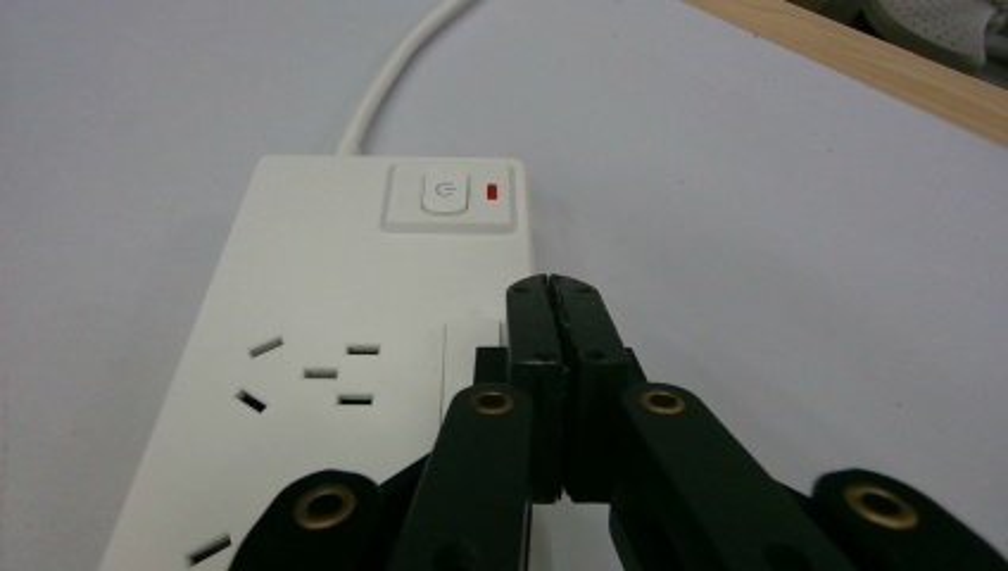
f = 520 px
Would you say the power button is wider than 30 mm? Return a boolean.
false
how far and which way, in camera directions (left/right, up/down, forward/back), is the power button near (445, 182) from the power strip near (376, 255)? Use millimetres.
right 17 mm, then up 23 mm, then forward 14 mm
